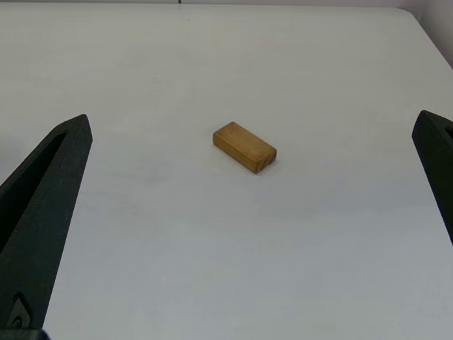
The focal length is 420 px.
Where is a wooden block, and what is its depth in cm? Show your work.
Location: (241, 145)
Edges: (219, 130), (269, 164)
Size in pixels = √((269 - 219)² + (164 - 130)²) = 60 px
Real size ≈ 5.9 cm
Distance from the camera = focal length × real size / size in pixels = 420 × 5.9 / 60 = 41.3 cm
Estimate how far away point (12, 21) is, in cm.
62.8
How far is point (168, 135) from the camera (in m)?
0.437
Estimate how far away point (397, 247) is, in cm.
33.8
